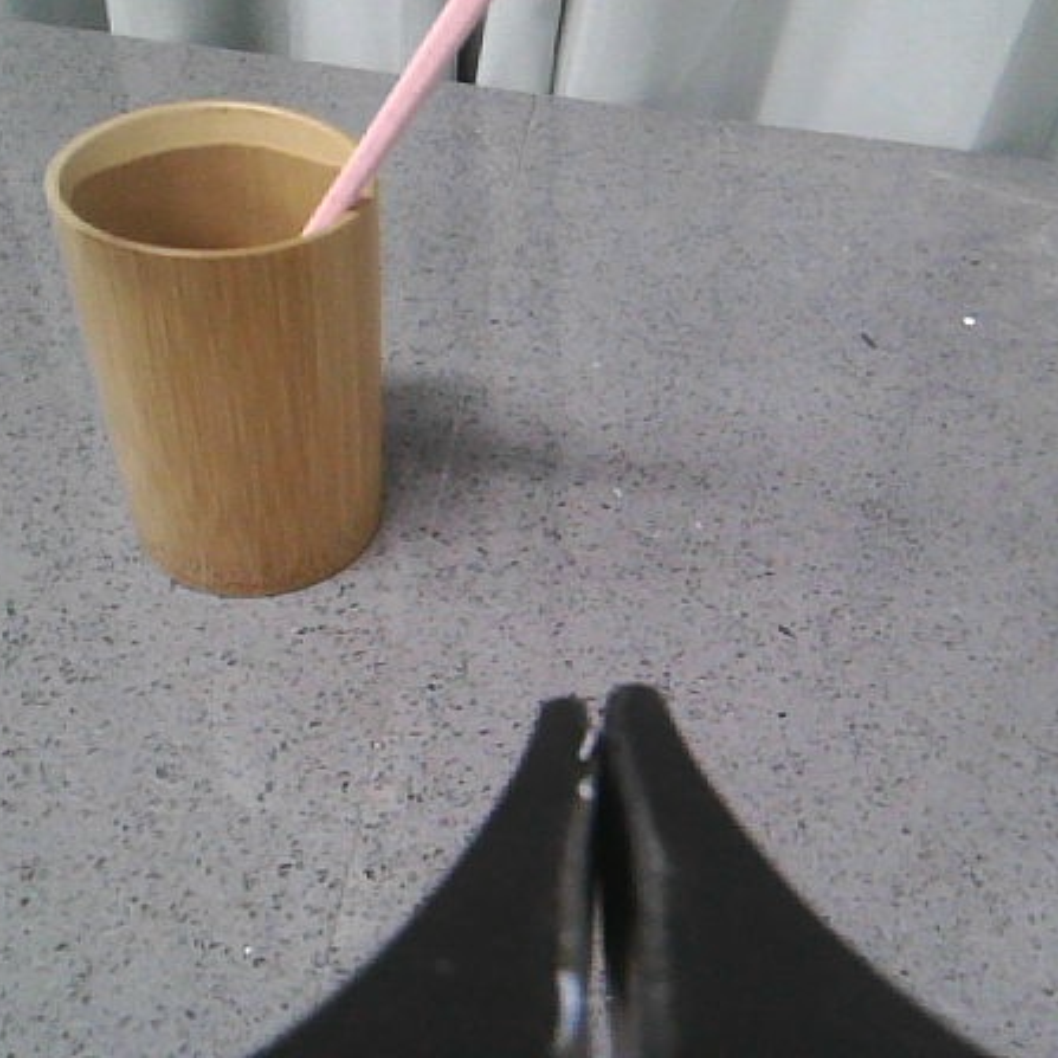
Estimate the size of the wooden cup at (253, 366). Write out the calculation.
Real span ≈ 14.6 cm
Endpoints: (187, 105), (309, 582)
Span in the image = √((309 - 187)² + (582 - 105)²) = 492 px
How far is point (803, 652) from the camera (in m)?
0.38
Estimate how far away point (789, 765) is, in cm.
34.7
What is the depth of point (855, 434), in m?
0.46
